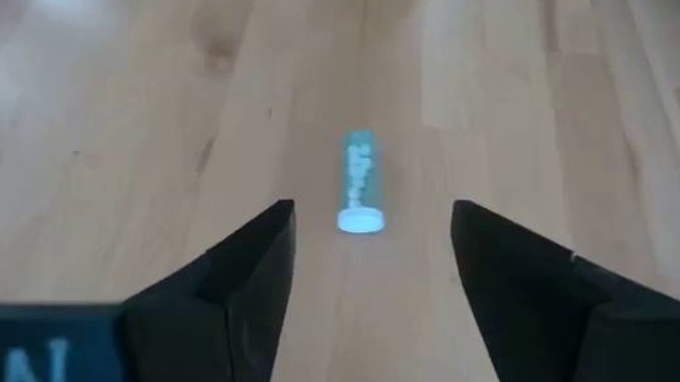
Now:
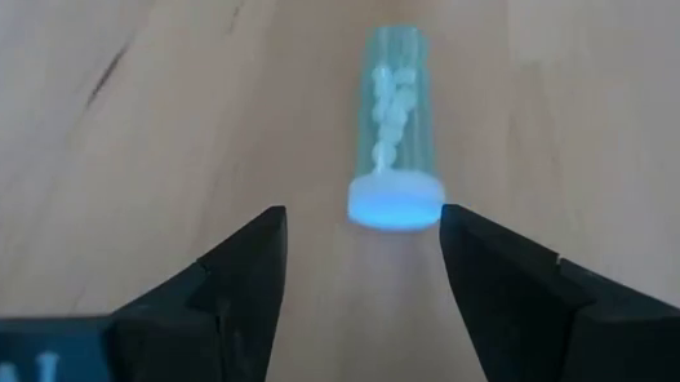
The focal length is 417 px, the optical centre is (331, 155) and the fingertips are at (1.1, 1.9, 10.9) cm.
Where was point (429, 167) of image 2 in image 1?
[377, 204]
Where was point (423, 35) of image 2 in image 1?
[371, 127]
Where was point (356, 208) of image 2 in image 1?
[342, 222]
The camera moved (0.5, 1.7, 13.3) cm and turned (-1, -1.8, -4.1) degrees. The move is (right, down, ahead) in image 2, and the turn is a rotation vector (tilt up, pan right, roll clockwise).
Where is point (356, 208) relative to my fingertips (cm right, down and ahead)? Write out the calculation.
Same point in image 1: (342, 222)
Lens distortion: small
Without the rotation = (342, 222) rotated by (1, 1.8, 4.1) degrees = (351, 216)
Parallax in y = 216 - 208 = 8 px, too small to triangulate
Estimated depth ≈ 11.3 cm
Right of the camera = (x - centre x) × depth / focal length = (356 - 331) × 11.3 / 417 = 0.7 cm
Down from the camera = (y - centre y) × depth / focal length = (208 - 155) × 11.3 / 417 = 1.4 cm
Offset = (right, down, depth) - fingertips = (0.7, 1.4, 11.3) - (1.1, 1.9, 10.9) = (-0.4, -0.5, 0.4) cm
Between the fingers? maybe
